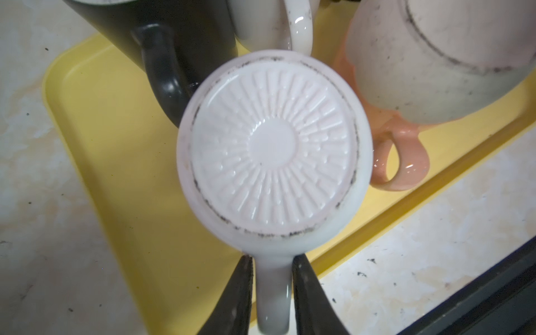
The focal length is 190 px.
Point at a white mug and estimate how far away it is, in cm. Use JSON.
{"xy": [274, 142], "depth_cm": 8.1}
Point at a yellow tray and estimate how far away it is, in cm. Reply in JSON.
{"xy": [116, 130], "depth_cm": 17.1}
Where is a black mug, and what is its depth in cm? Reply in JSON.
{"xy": [176, 36], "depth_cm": 10.0}
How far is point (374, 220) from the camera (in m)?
0.16
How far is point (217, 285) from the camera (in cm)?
15.7
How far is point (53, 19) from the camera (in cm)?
18.7
